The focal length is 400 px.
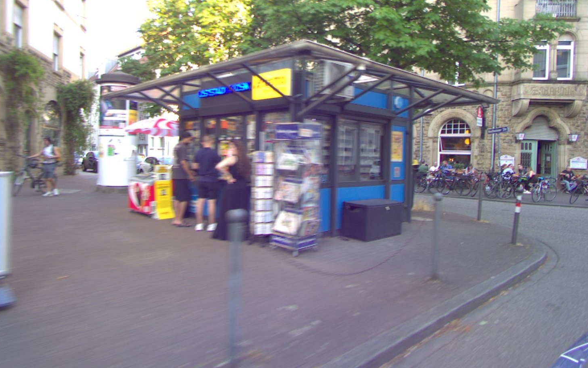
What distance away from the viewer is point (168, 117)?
9.41 metres

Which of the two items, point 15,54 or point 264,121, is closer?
point 264,121

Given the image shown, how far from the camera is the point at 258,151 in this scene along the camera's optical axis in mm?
5987

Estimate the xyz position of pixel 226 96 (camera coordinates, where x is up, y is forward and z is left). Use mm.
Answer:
(1576, 7349, 1275)

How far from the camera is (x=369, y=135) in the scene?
8.28 meters

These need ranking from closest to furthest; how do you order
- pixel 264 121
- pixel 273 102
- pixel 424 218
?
pixel 273 102
pixel 264 121
pixel 424 218

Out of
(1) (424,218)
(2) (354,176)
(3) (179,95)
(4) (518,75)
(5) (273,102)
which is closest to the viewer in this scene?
(5) (273,102)

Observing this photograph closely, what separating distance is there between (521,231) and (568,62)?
54.7ft

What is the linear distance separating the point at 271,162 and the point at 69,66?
2113 centimetres

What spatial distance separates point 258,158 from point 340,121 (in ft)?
5.73

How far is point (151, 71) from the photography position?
18.4 meters

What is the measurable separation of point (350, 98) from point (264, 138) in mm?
1572

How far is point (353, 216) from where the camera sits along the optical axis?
701 cm

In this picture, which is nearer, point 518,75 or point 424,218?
point 424,218

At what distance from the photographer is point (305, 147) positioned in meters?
5.68

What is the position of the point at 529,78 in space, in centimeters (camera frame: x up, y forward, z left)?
(494, 2035, -1133)

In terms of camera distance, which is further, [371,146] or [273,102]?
[371,146]

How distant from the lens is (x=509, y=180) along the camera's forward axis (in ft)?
57.0

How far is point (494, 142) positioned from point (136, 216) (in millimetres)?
19265

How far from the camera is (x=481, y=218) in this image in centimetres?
1007

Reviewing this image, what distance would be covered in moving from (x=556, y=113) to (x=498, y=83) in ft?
10.4

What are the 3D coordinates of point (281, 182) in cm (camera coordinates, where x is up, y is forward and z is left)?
(2, 599, 20)

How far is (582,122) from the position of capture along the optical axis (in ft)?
70.0
